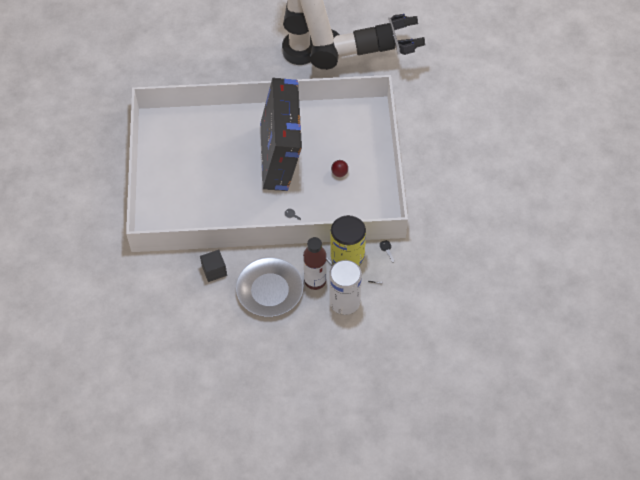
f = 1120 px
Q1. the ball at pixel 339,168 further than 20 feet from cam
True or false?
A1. False

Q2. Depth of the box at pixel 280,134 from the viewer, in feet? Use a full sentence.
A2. Seen from the camera, the box at pixel 280,134 lies at a depth of 7.8 feet.

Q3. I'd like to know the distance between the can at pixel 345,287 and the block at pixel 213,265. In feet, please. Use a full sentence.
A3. Measured in 3D, the distance from the can at pixel 345,287 to the block at pixel 213,265 is 1.0 feet.

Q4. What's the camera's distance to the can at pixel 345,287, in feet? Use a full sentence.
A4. From where the picture was taken, the can at pixel 345,287 is about 7.4 feet away.

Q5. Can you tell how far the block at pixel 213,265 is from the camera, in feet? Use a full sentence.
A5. The camera sees the block at pixel 213,265 at a depth of 7.8 feet.

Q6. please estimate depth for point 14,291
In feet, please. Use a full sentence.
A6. In this image, the depth of point 14,291 is roughly 7.8 feet.

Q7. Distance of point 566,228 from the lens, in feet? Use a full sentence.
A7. The depth at point 566,228 is 8.1 feet.

